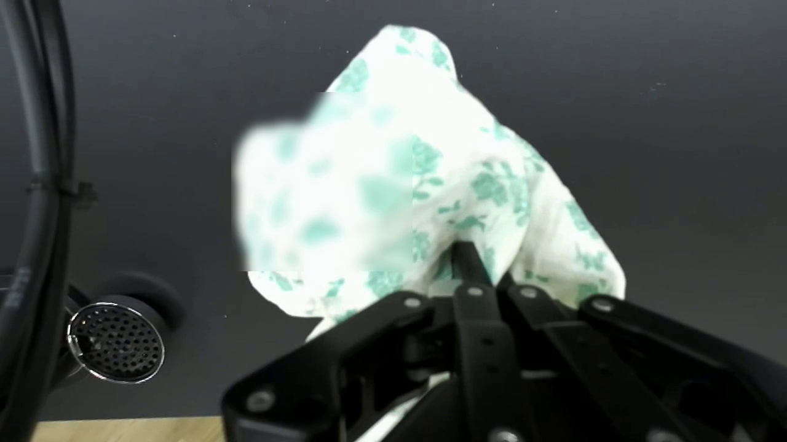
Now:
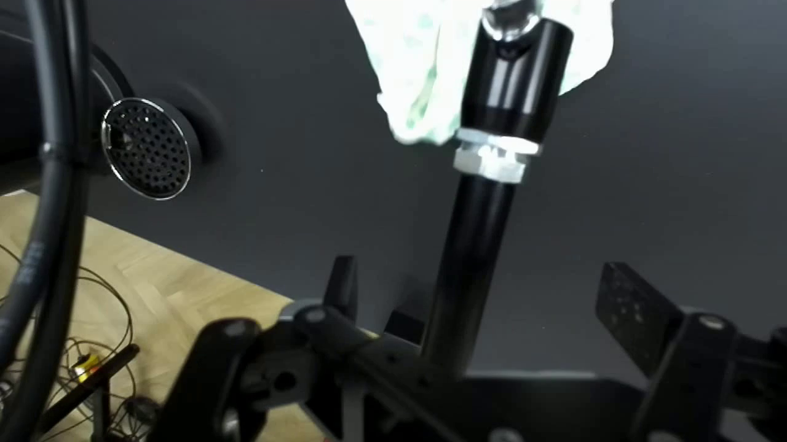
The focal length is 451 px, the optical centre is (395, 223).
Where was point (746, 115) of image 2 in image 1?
[579, 132]
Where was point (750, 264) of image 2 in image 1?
[637, 233]
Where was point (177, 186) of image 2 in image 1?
[156, 362]
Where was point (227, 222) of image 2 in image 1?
[211, 372]
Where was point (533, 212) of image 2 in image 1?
hidden
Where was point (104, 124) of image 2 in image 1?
[70, 337]
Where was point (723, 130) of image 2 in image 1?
[569, 148]
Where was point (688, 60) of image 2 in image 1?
[521, 110]
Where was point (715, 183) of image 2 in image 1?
[583, 186]
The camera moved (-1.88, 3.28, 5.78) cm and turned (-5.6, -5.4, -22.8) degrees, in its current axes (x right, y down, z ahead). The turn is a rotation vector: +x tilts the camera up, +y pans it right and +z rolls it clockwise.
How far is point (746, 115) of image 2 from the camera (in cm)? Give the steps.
Same point in image 1: (579, 132)
Lens distortion: small
Corrected for the turn = (579, 132) rotated by (5.6, 5.4, 22.8) degrees = (665, 174)
Disparity in x = 665 - 746 = -81 px
Pixels from centre = 665 - 395 = 270 px
Depth = (focal length · move right - pixels from centre · move ahead) / disparity = (451 · (-1.88) - 270 · 5.78) / (-81) = (-847.88 - 1560.6) / (-81) = -2408.48 / (-81) = 29.7 cm
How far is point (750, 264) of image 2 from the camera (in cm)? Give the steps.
Same point in image 1: (637, 233)
Lens distortion: small
Corrected for the turn = (637, 233) rotated by (5.6, 5.4, 22.8) degrees = (676, 296)
Disparity in x = 676 - 750 = -74 px
Pixels from centre = 676 - 395 = 281 px
Depth = (focal length · move right - pixels from centre · move ahead) / disparity = (451 · (-1.88) - 281 · 5.78) / (-74) = (-847.88 - 1624.18) / (-74) = -2472.06 / (-74) = 33.4 cm
